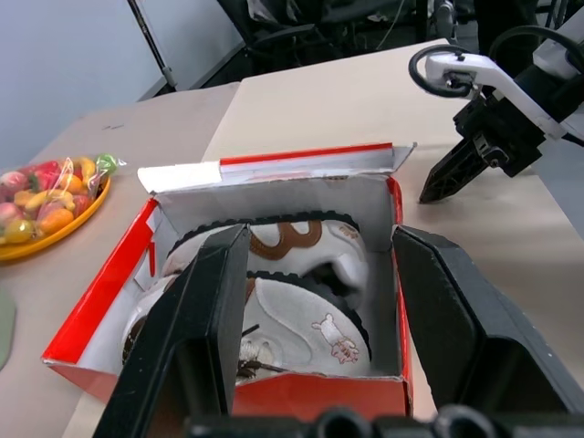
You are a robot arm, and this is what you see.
dist the spot at (512, 118) to the spot at (242, 214) (centimetres): 22.0
camera-to-spot at (242, 214) distance (centimetres): 30.4
distance camera to the spot at (512, 118) (centimetres): 26.4
the spot at (523, 409) camera depth (centimetres): 6.0
camera proximity the spot at (307, 330) vs the spot at (507, 318): spot at (507, 318)
camera-to-spot at (290, 268) distance (centimetres): 26.0
direct distance the spot at (523, 409)–the spot at (507, 318) (centimetres): 1.5
